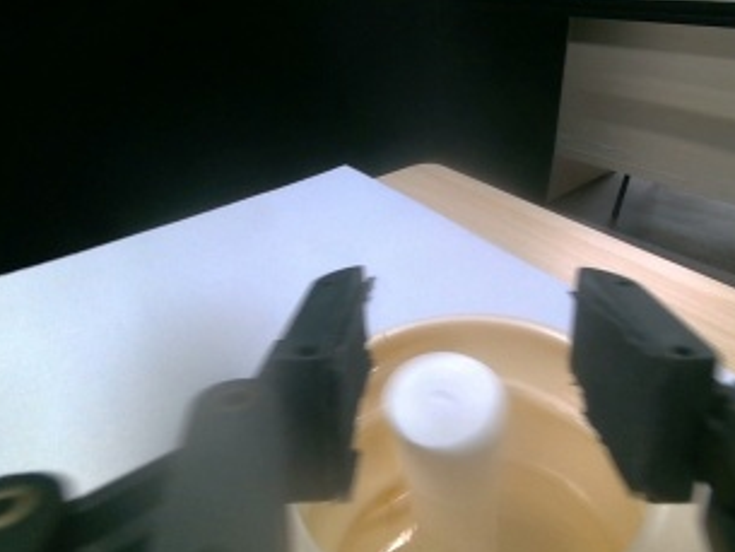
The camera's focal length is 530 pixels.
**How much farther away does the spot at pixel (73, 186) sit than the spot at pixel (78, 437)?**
51.3 centimeters

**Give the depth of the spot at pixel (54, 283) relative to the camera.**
40.4 centimeters

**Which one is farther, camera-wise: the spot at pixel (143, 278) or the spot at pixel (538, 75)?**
The spot at pixel (538, 75)

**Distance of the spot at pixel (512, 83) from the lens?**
110.4 centimeters

